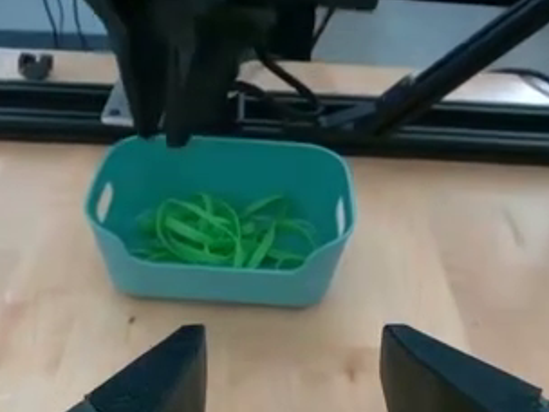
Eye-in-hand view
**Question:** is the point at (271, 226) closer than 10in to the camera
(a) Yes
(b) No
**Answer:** b

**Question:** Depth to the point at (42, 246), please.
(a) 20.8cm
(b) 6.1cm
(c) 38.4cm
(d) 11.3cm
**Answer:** c

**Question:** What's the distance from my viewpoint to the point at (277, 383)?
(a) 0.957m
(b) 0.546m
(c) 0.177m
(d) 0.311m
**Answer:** d

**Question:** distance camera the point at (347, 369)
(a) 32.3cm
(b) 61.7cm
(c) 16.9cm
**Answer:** a

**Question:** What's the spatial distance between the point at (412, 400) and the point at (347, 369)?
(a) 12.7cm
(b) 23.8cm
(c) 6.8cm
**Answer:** b

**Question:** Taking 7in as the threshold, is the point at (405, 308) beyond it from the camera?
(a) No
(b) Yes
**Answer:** b

